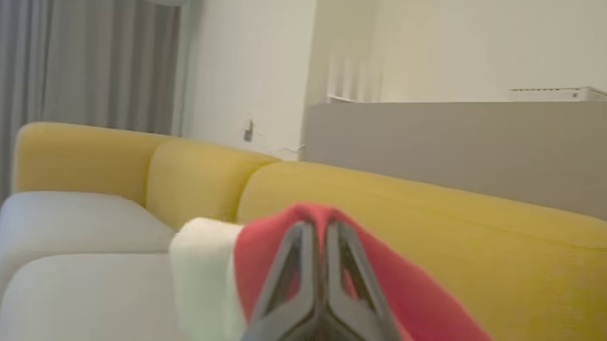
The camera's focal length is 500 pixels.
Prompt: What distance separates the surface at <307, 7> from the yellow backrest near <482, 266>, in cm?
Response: 144.8 cm

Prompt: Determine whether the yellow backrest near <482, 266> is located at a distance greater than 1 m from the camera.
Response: No.

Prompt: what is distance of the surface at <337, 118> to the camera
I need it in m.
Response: 1.723 m, roughly.

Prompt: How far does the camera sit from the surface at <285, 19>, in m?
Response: Looks like 2.098 m.

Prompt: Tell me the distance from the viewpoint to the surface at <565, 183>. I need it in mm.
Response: 974 mm, roughly.

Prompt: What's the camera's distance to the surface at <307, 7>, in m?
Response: About 1.946 m from the camera.

